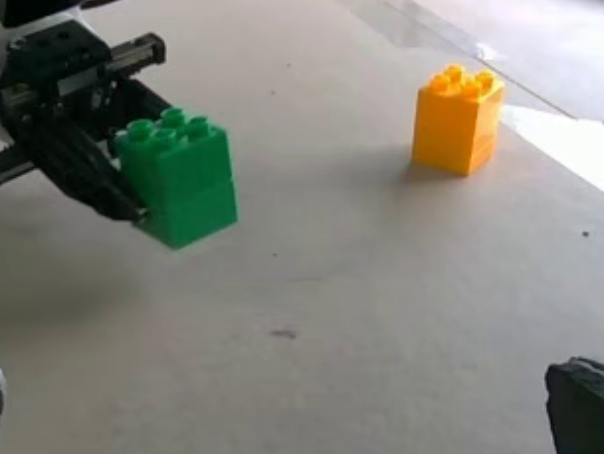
Question: If the wrist camera were aimed at the yellow cube at x=458, y=104, which way should it pan to aim at the green cube at x=177, y=163, left or right?
Answer: Left

Question: If sunlight bounced off a mirror at the yellow cube at x=458, y=104 and landed on the green cube at x=177, y=163, which way in the frame would the reflected light travel, right or left?
Answer: Left

